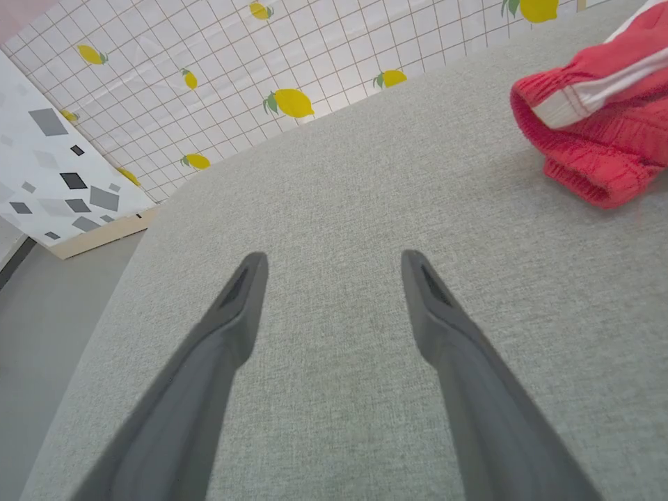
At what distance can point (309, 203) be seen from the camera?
268 millimetres

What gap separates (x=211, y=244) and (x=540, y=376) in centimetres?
25.5

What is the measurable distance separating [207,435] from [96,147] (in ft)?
3.817

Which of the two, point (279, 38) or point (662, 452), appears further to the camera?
point (279, 38)

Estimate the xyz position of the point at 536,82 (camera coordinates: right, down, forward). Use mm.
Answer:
(92, -76, 152)

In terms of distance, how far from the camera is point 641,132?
0.476ft

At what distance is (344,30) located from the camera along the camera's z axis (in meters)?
0.750

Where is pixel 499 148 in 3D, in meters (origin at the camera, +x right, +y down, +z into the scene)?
(0.107, -0.067, 0.220)

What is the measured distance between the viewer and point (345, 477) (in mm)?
147

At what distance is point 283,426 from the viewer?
0.169 metres

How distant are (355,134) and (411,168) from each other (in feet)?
0.303

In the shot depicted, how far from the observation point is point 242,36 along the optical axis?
749 millimetres

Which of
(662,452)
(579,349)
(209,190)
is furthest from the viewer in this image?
(209,190)

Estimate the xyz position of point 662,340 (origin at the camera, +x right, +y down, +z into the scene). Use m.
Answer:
(0.124, 0.034, 0.128)

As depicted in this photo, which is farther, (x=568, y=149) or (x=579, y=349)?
(x=568, y=149)

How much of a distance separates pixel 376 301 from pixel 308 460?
8.3cm

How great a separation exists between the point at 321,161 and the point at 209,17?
0.659 metres

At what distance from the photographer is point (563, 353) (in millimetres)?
139

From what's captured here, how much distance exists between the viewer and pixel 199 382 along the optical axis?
6.4cm

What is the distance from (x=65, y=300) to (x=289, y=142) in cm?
124.4

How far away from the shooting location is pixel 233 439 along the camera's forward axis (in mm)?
176

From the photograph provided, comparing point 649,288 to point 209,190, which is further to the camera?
point 209,190

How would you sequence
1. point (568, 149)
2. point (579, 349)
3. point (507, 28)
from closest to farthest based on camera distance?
point (579, 349)
point (568, 149)
point (507, 28)
